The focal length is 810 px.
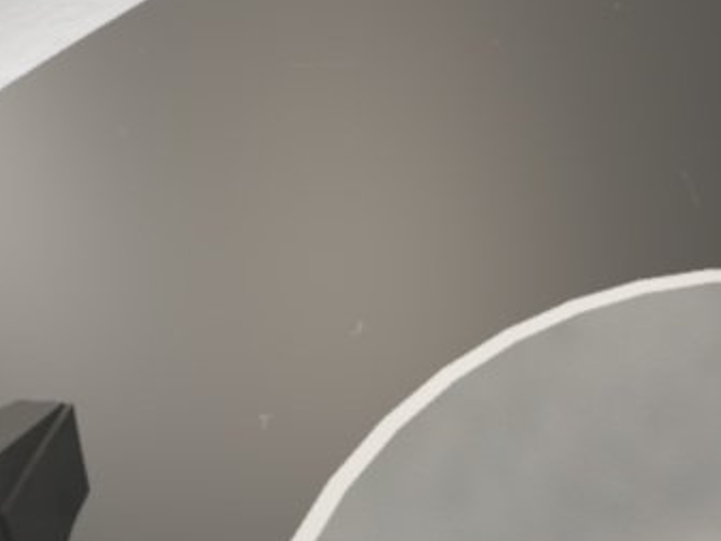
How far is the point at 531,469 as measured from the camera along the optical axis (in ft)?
0.47

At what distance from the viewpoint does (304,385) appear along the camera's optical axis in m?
0.19

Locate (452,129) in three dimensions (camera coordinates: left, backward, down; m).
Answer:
(-0.030, -0.261, -0.046)

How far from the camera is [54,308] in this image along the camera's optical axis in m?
0.22

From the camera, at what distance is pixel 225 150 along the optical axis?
0.877 feet

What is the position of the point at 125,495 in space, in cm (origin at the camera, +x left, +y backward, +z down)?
(5.2, -17.1, 5.1)

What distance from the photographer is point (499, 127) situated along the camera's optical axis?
0.851 ft

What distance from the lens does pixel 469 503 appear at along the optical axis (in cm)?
13.8

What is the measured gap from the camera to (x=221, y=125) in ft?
0.92

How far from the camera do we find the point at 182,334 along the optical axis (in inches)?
8.13

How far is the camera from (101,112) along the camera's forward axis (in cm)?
29.8

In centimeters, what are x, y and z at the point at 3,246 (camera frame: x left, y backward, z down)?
(11.4, -24.2, -0.6)
